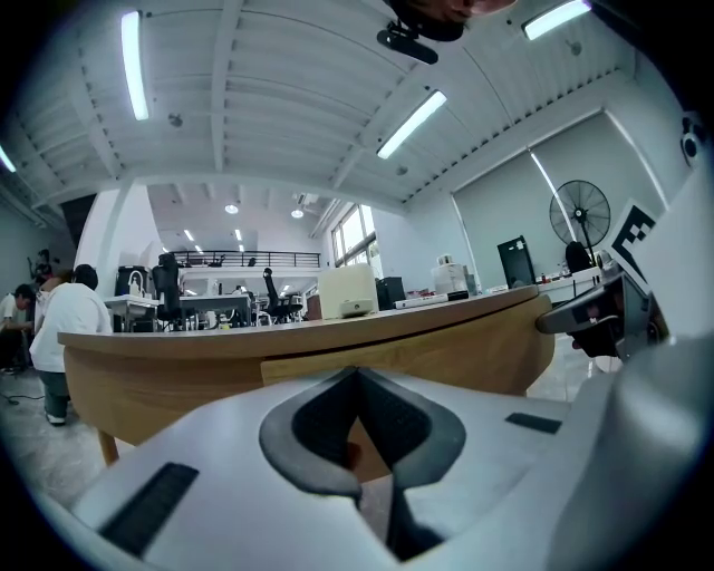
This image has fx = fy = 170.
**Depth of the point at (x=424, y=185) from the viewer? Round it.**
Around 3.29m.

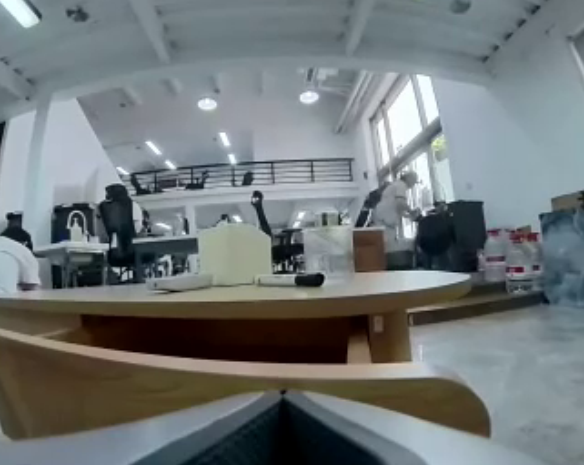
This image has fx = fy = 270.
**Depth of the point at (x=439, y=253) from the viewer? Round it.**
Around 2.99m.

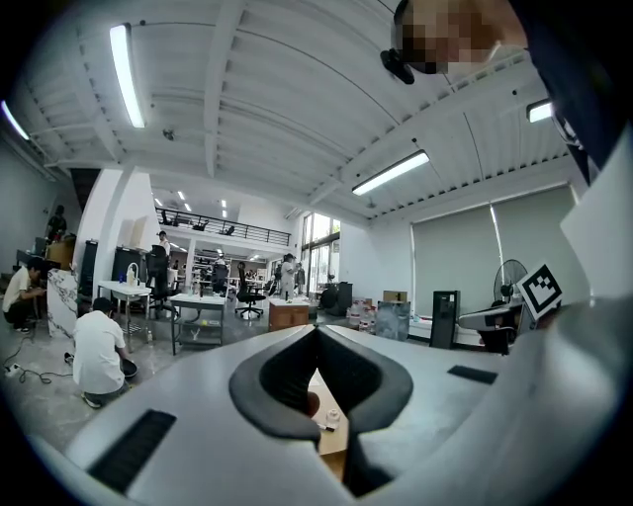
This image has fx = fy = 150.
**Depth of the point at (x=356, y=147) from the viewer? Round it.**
Around 1.75m.

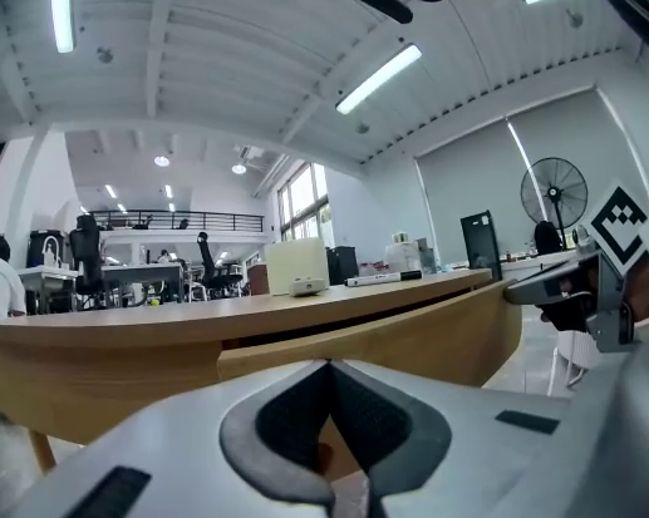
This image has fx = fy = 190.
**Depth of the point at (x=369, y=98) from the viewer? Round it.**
Around 2.23m.

